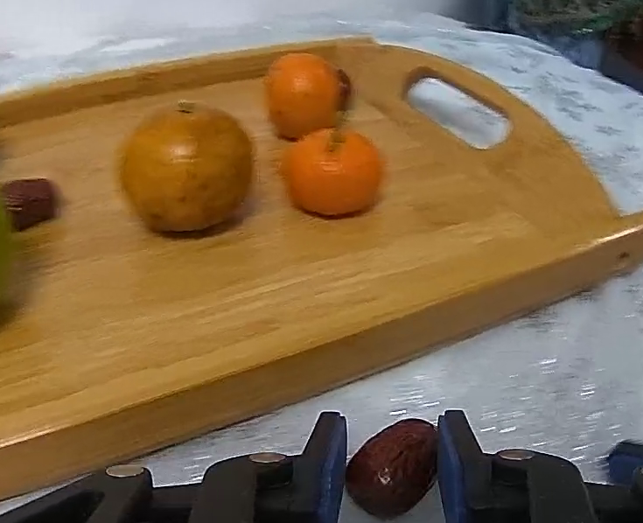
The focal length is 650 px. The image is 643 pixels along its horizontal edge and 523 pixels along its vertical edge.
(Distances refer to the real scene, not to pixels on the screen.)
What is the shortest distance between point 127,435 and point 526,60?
1.571 feet

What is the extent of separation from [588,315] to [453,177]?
9.8 centimetres

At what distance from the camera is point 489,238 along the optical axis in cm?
26.0

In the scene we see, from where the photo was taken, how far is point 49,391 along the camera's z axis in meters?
0.187

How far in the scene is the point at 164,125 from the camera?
234 mm

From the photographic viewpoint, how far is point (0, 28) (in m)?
0.569

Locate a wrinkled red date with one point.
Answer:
(393, 477)

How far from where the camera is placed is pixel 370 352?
0.196 metres

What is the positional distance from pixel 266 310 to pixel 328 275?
0.030 meters

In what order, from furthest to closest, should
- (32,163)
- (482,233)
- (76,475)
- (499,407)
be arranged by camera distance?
(32,163), (482,233), (499,407), (76,475)

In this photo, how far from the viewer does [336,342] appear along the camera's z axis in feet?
0.610

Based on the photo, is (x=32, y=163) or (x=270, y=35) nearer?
(x=32, y=163)

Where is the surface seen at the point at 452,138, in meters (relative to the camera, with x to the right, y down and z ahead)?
(0.065, -0.062, 0.317)

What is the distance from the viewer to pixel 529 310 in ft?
0.751

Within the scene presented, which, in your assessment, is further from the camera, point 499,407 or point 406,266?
point 406,266

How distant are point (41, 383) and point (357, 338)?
0.100m

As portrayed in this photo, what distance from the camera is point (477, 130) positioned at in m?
0.337

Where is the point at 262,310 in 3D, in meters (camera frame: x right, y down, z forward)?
(-0.020, 0.017, 0.222)

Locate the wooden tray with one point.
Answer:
(225, 349)
